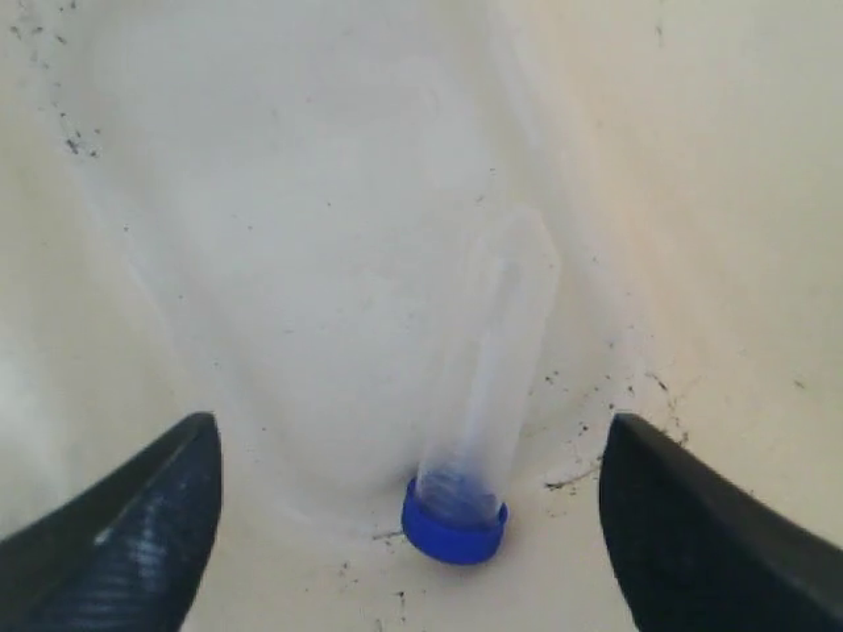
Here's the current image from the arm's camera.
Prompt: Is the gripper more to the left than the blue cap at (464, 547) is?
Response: yes

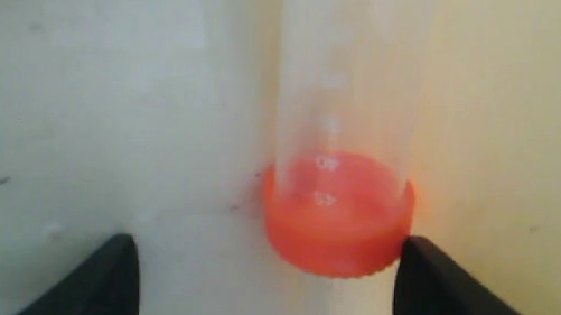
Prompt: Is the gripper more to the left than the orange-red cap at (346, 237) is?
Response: yes

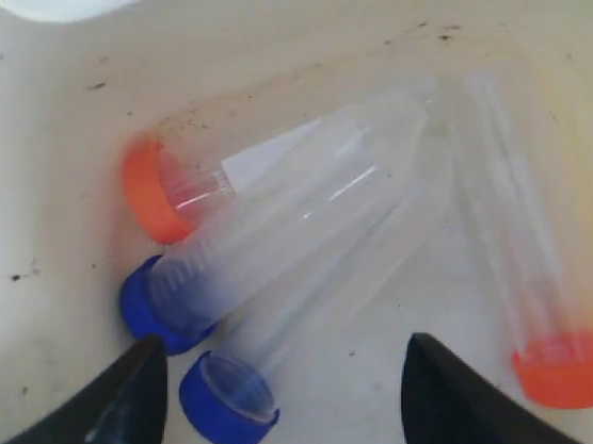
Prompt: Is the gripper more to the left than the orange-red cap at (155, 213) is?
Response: no

